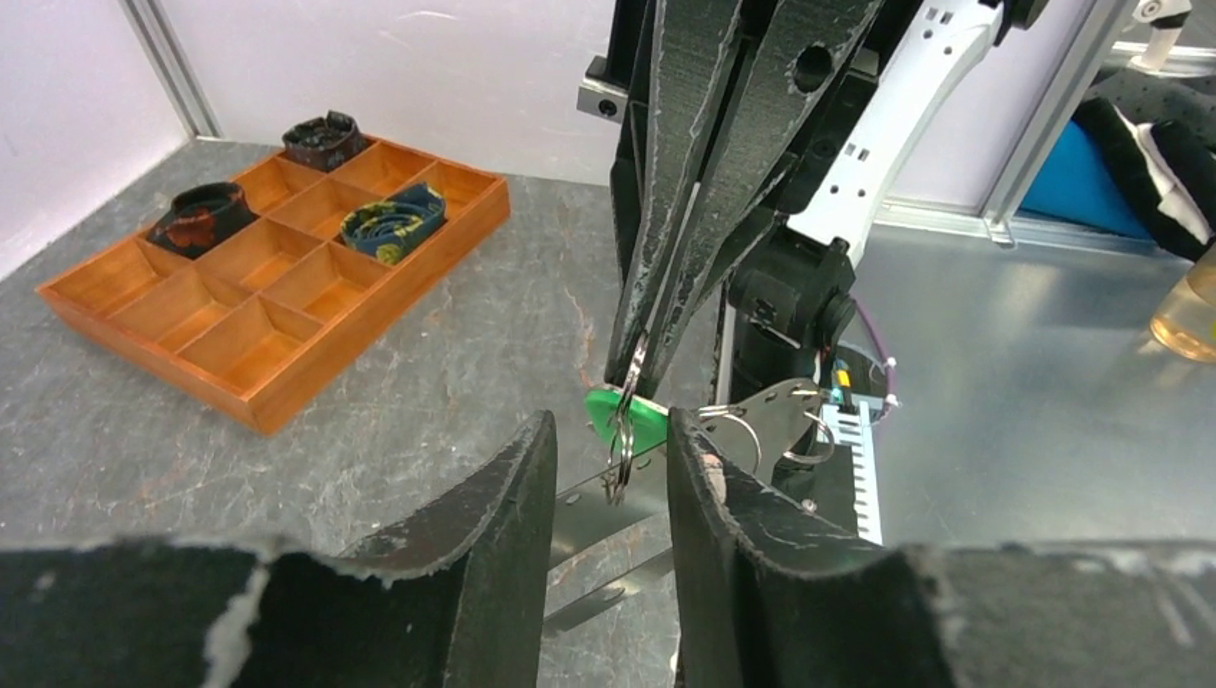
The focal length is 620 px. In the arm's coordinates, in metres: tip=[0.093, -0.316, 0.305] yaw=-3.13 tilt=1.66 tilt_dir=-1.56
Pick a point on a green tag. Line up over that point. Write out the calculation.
Green tag: pixel (647, 414)
Going straight down, the gripper lands at: (609, 423)
Error right in the picture ≈ 0.008 m
Error up in the picture ≈ 0.000 m
Picture right, in the arm's axes = (cos(yaw), sin(yaw)) = (cos(-3.13), sin(-3.13)) = (-1.000, -0.012)
Picture up, in the arm's axes = (-sin(yaw), cos(yaw)) = (0.012, -1.000)
Move = error right * picture right + error up * picture up = 0.008 * (-1.000, -0.012) + 0.000 * (0.012, -1.000) = (-0.008, 0.000) m
Goal = tip + move = (0.093, -0.316) + (-0.008, 0.000) = (0.085, -0.316) m
Distance to move = sqrt((-0.008)^2 + 0.000^2) = 0.008 m
Lined up already (within 0.02 m)? 0.008 < 0.02, so yes
